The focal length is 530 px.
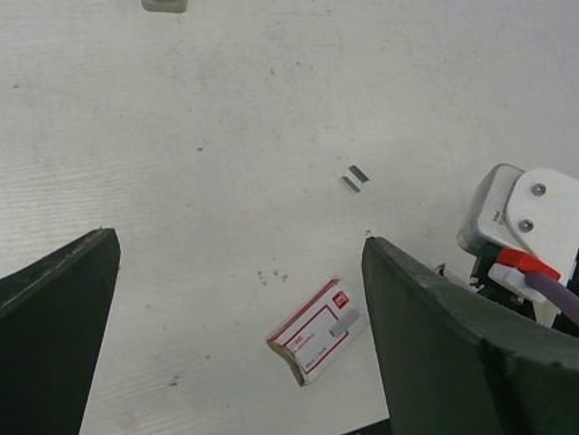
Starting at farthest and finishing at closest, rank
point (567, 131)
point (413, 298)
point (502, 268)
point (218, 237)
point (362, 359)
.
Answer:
point (567, 131), point (362, 359), point (218, 237), point (502, 268), point (413, 298)

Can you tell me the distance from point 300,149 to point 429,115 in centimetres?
12.7

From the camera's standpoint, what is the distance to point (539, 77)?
0.503 m

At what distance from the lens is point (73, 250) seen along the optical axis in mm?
121

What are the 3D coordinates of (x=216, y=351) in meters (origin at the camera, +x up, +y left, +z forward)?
(-0.088, 0.049, 0.347)

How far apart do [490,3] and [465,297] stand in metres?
0.475

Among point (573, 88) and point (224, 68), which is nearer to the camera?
point (224, 68)

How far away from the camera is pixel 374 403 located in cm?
38.8

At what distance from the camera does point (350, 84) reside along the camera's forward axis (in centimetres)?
41.7

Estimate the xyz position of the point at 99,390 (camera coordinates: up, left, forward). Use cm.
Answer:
(-10.5, 11.6, 31.6)

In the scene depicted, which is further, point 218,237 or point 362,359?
point 362,359

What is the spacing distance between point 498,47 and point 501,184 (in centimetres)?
30.0

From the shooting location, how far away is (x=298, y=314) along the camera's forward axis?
14.54 inches

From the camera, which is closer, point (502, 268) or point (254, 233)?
point (502, 268)

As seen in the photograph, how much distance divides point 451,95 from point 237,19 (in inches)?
7.80

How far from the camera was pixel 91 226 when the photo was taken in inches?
12.82

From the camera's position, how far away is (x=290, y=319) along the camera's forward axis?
371 mm

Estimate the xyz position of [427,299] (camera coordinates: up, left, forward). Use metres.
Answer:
(-0.015, -0.025, 0.097)

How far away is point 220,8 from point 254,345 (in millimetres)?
245

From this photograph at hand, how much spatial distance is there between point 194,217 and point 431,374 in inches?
10.89

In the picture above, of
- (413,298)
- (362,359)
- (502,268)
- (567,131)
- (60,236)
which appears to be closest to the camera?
(413,298)

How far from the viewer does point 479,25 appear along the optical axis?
48.2 cm

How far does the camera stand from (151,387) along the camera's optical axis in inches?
12.93
